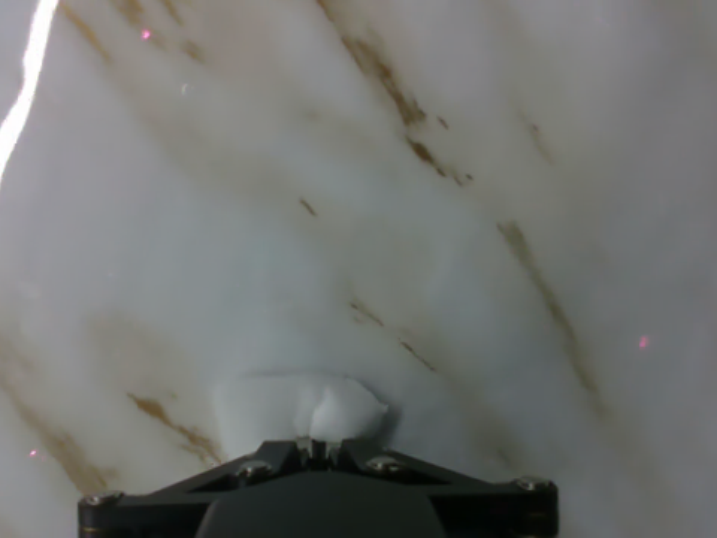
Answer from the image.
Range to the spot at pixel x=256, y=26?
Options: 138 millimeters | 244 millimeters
244 millimeters
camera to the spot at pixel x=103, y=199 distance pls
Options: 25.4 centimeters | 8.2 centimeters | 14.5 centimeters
25.4 centimeters
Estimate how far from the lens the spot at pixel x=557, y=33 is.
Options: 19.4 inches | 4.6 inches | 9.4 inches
9.4 inches
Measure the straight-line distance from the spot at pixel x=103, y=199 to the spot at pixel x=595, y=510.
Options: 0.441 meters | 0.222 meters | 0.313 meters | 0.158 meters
0.222 meters
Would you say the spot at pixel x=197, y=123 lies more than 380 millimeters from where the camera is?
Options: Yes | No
No
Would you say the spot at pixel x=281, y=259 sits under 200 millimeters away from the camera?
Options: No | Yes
No
